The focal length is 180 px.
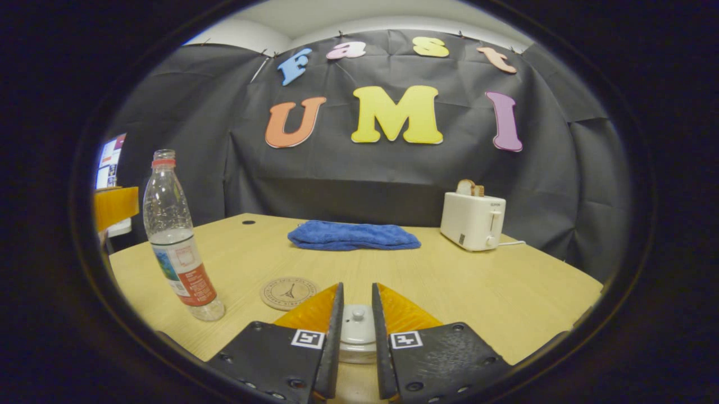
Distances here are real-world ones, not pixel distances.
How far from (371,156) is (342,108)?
0.981ft

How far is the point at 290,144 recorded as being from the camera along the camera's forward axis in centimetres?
73.3

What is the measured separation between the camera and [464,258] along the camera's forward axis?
37.7 cm

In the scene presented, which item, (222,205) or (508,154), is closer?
(508,154)

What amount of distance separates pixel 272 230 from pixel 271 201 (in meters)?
0.286

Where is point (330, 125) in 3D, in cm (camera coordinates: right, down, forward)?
(-13.1, -39.4, 69.9)

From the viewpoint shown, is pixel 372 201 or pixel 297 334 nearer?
pixel 297 334

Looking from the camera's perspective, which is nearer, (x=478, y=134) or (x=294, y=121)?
(x=478, y=134)

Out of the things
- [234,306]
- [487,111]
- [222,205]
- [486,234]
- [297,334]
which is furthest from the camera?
[222,205]

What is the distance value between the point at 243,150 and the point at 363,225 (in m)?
0.753

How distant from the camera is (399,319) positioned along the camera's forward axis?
84 mm

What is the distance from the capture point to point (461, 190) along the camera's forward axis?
52.9cm

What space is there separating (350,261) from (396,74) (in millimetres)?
882

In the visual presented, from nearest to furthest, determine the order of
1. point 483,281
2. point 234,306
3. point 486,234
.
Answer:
point 234,306, point 483,281, point 486,234

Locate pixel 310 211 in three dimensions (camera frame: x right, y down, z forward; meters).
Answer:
(-0.212, 0.025, 0.732)

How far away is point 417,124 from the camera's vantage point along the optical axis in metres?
0.618

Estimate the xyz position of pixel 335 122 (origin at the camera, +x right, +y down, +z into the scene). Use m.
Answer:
(-0.109, -0.410, 0.695)

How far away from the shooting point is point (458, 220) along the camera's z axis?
480 millimetres

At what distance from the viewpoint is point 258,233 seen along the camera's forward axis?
1.630 ft

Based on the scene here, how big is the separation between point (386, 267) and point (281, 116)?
896 millimetres

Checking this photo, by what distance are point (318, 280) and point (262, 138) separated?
0.846m

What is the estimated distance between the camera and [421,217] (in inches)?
26.18

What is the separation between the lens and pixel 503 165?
1.742 feet
